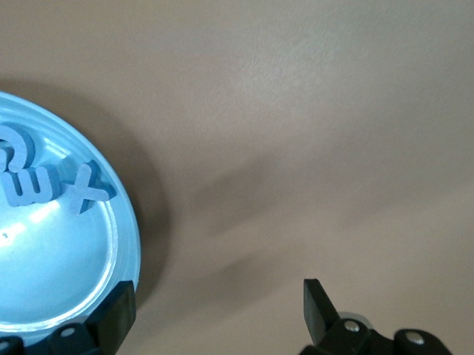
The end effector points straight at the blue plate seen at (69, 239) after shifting 0.111 metres left and 0.010 metres up.
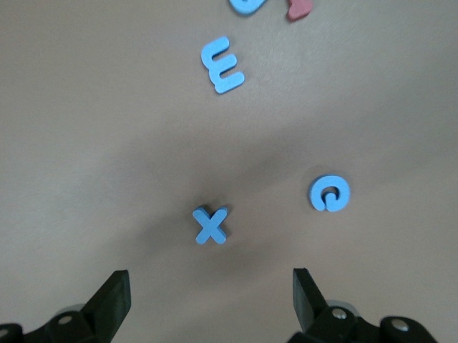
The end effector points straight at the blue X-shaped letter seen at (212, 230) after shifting 0.004 metres left and 0.001 metres up.
